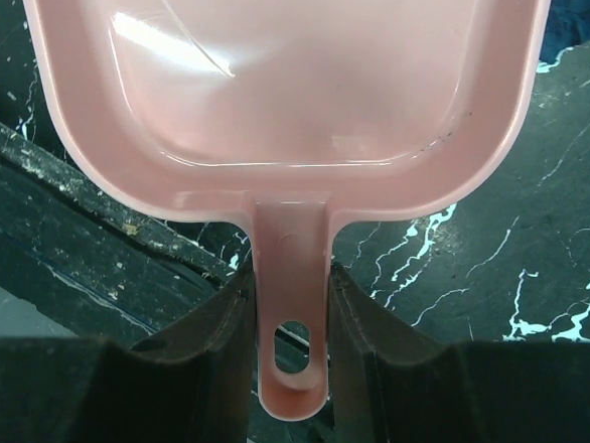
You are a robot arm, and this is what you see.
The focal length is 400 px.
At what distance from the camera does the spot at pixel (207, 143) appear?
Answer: 16 cm
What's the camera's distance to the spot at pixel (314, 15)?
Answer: 14 cm
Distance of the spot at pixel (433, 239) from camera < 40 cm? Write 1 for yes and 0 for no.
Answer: 1
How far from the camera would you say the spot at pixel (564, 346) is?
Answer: 3 cm
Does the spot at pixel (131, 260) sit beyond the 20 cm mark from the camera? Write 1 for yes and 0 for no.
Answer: 1
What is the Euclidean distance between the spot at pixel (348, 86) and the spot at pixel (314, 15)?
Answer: 3 cm
